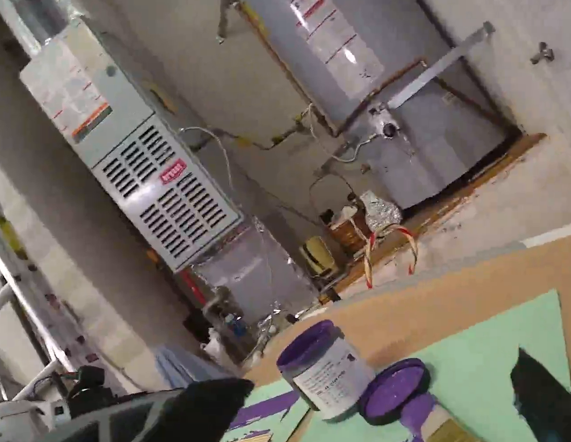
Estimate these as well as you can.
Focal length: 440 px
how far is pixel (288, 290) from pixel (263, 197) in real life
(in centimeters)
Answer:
The segment joining pixel (263, 197) and pixel (288, 290) has a length of 60.1 centimeters.
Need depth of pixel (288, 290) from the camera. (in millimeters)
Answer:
The distance between the lens and pixel (288, 290) is 1914 millimeters.
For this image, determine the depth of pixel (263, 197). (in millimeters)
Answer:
The distance from the camera to pixel (263, 197) is 2322 millimeters.
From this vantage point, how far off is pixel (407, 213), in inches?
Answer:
Looking through the camera, pixel (407, 213) is about 78.5 inches away.
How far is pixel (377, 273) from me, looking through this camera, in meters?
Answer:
In this image, the depth of pixel (377, 273) is roughly 1.678 meters.
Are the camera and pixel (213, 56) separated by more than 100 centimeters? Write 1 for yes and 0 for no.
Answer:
1
